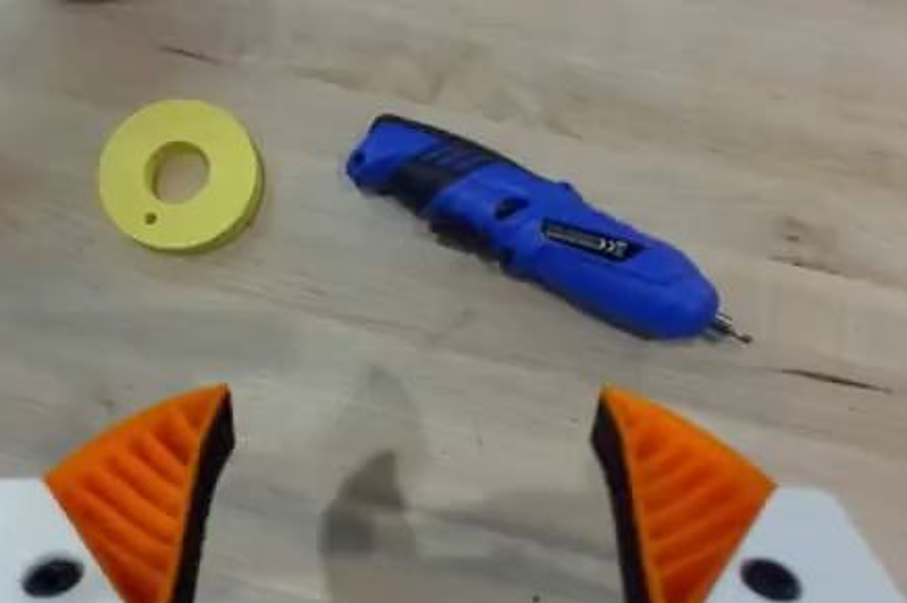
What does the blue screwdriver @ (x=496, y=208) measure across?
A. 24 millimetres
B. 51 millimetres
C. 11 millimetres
B
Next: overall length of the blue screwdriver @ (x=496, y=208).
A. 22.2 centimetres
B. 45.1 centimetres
A
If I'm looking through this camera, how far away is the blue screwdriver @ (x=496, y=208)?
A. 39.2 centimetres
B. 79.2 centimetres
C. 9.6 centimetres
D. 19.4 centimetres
A
